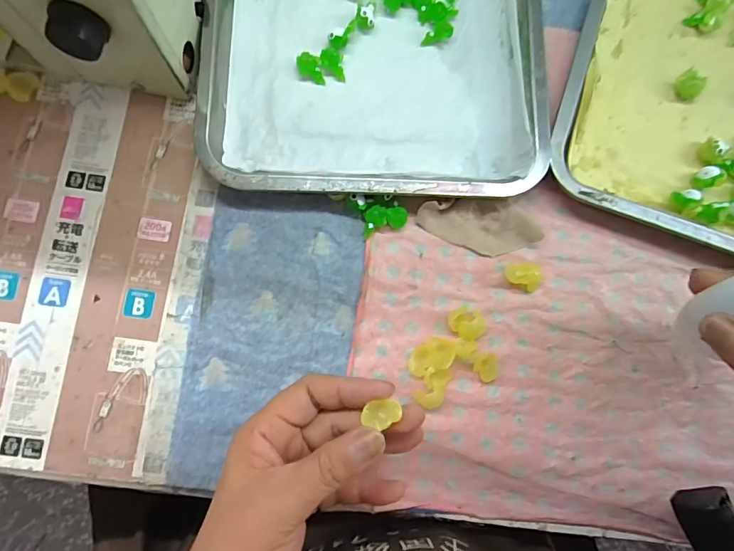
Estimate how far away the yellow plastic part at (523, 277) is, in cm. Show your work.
Edge pixels: (504, 274), (542, 274)
Physical size ≈ 2.9 cm
Size in pixels = 542 - 504 = 38 px
Focal length ≈ 440 px
Distance = focal length · physical size / size in pixels = 440 · 2.9 / 38 = 33.6 cm
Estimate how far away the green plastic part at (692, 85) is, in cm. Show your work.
Edge pixels: (698, 72), (678, 99)
Physical size ≈ 2.7 cm
Size in pixels = √((698 - 678)² + (99 - 72)²) = 34 px
Distance = focal length · physical size / size in pixels = 440 · 2.7 / 34 = 34.9 cm
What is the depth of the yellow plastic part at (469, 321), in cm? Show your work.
Edge pixels: (448, 323), (486, 324)
Physical size ≈ 2.8 cm
Size in pixels = √((486 - 448)² + (324 - 323)²) = 38 px
Distance = focal length · physical size / size in pixels = 440 · 2.8 / 38 = 32.4 cm
